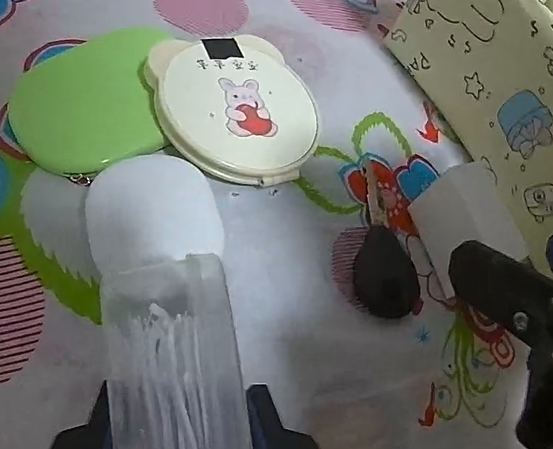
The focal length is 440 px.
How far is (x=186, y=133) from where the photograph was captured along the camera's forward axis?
163 mm

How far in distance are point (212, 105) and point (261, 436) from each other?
5.12 inches

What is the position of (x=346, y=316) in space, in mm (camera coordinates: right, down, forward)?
(28, 35, 166)

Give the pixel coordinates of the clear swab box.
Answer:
(176,410)

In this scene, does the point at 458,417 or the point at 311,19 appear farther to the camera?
the point at 311,19

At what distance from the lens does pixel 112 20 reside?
208 mm

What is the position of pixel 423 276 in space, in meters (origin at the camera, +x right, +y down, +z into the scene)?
(0.067, 0.021, 0.187)

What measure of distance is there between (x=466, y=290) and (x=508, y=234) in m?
0.052

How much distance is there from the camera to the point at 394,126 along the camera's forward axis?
0.223 m

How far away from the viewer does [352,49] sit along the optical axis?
0.245 m

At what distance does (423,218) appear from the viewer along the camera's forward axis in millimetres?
189

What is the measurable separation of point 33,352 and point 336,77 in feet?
0.649

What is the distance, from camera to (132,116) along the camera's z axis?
0.172m

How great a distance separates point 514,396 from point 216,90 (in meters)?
0.194

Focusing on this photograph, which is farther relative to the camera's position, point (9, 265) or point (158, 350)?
point (9, 265)

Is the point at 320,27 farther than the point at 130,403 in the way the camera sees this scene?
Yes

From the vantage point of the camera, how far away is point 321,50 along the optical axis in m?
0.236

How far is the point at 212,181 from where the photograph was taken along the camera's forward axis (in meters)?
0.176
